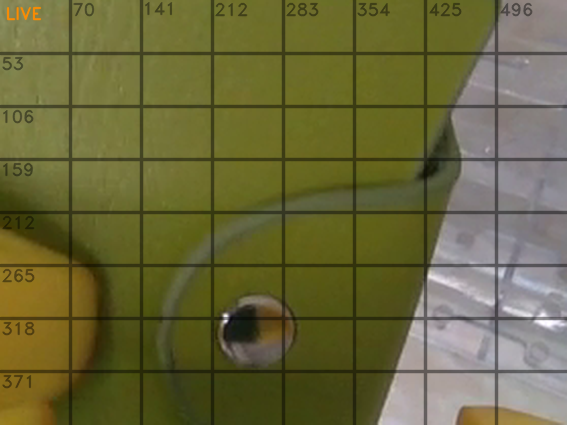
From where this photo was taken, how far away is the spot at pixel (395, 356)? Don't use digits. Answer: Four inches
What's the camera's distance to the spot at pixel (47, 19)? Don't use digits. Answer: Four inches
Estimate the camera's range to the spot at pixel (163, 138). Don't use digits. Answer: Four inches
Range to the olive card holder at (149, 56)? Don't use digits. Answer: Four inches
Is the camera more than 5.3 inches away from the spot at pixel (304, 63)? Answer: No
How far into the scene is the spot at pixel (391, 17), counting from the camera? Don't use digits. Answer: Four inches
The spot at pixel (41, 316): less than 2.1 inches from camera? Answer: No
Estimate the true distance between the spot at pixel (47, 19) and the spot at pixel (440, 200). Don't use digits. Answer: Two inches
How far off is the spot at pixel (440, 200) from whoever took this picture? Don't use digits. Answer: Four inches
